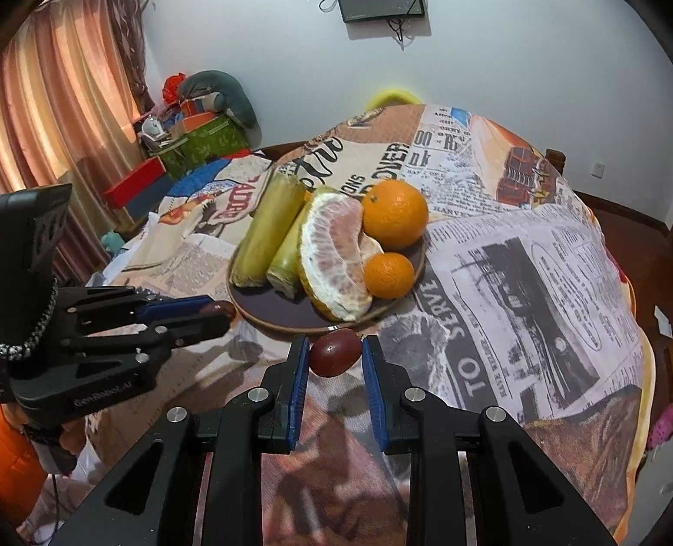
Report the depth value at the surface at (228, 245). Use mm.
~312 millimeters
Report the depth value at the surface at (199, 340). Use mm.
~143 millimeters
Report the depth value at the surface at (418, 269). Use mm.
~216 millimeters
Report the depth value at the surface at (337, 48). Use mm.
~1042 millimeters
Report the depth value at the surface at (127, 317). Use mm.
~143 millimeters
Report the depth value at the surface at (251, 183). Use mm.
~413 millimeters
